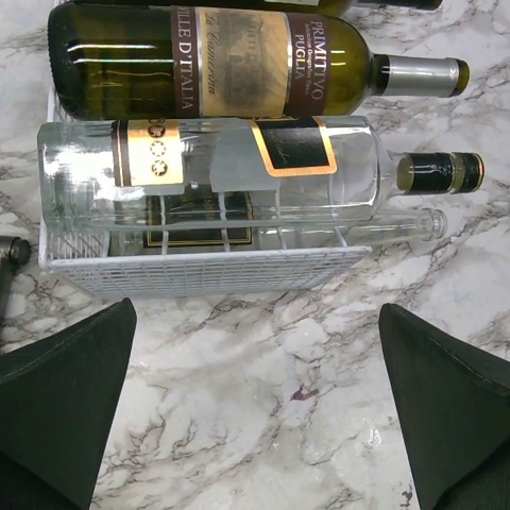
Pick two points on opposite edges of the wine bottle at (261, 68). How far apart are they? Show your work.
Real size ≈ 29.0 cm
Endpoints: (50, 59), (469, 78)
Apparent size = √((469 − 50)² + (78 − 59)²) = 419 px
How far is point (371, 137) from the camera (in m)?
0.253
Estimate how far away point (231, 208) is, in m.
0.238
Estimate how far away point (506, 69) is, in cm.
51.9
